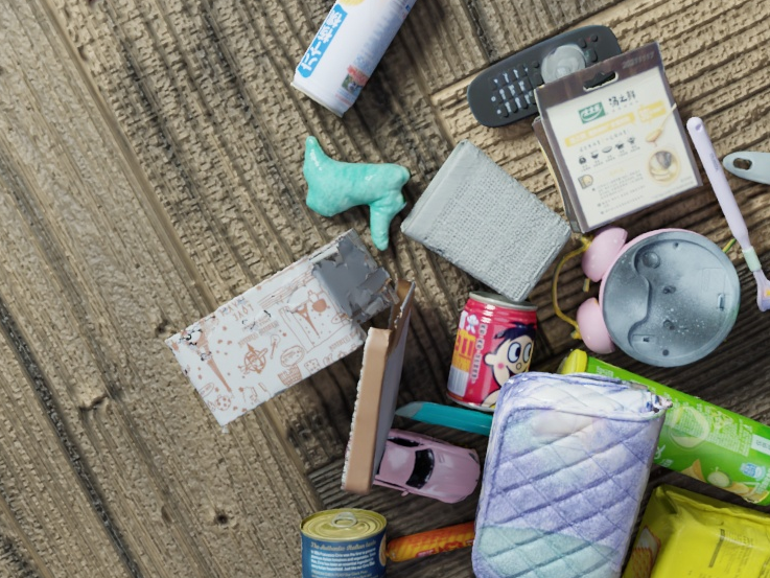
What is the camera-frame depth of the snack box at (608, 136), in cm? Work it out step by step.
Edge pixels: (588, 67), (643, 209)
True span parallel to the image plane ≈ 12.8 cm
Span in pixels = sqrt((643 - 588)^2 + (209 - 67)^2) = 152 px
Focal length ≈ 960 px
Depth = focal length * true span / span in pixels = 960 * 12.8 / 152 = 80.8 cm
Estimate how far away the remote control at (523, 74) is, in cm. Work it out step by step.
Edge pixels: (470, 110), (616, 37)
True span parallel to the image plane ≈ 13.8 cm
Span in pixels = sqrt((616 - 470)^2 + (110 - 37)^2) = 163 px
Depth = focal length * true span / span in pixels = 960 * 13.8 / 163 = 81.3 cm
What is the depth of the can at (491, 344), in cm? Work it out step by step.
Edge pixels: (504, 296), (481, 411)
True span parallel to the image plane ≈ 10.1 cm
Span in pixels = sqrt((504 - 481)^2 + (411 - 296)^2) = 117 px
Depth = focal length * true span / span in pixels = 960 * 10.1 / 117 = 82.9 cm
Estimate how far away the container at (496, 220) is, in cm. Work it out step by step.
Edge pixels: (428, 184), (549, 267)
True span parallel to the image plane ≈ 12.2 cm
Span in pixels = sqrt((549 - 428)^2 + (267 - 184)^2) = 147 px
Depth = focal length * true span / span in pixels = 960 * 12.2 / 147 = 79.7 cm
